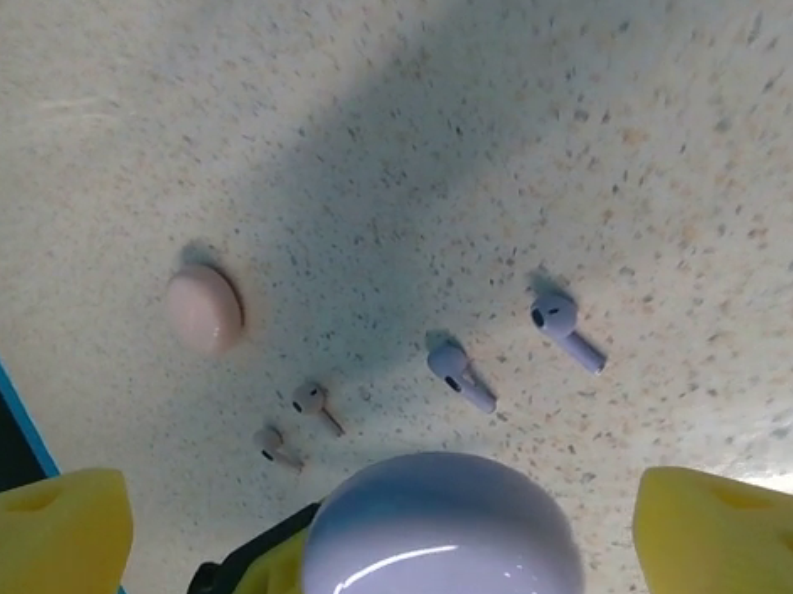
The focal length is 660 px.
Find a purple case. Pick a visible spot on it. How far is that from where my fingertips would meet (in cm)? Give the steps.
Where the fingertips would meet: pixel (380, 500), depth ≈ 9.3 cm
Purple case: pixel (440, 554), depth ≈ 10.3 cm
Ahead = object depth - fingertip depth = 10.3 - 9.3 = 1.0 cm
Right of the fingertips ≈ 0.9 cm
Down from the fingertips ≈ 1.2 cm
Straight-line distance = √(ahead² + right² + down²) = √(1.0² + 0.9² + 1.2²) = 1.8 cm
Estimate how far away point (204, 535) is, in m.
0.472
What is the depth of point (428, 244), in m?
0.258
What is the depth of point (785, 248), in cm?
18.0
